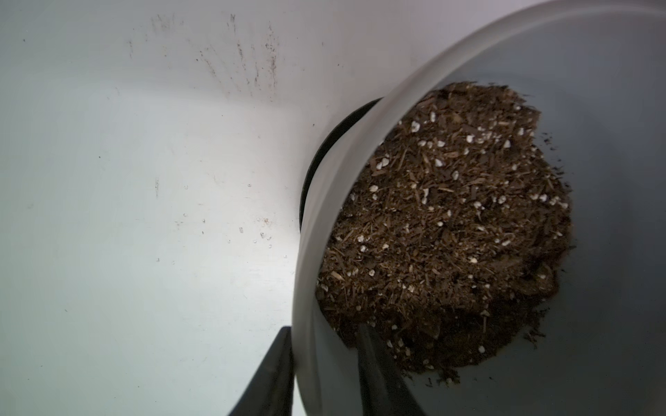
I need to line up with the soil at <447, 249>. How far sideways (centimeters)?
Right 8.2 centimeters
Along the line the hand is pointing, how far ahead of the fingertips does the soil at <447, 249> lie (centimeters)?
6.9 centimeters
